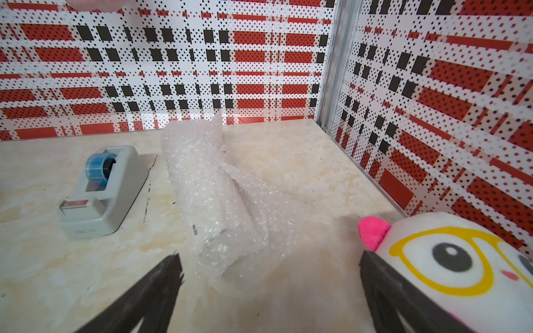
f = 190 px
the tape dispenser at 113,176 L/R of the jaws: left
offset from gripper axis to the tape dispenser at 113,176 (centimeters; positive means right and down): [-20.3, 3.5]
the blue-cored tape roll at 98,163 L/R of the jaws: left
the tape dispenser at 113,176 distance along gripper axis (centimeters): 14.7
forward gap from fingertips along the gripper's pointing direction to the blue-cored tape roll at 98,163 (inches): 5.8
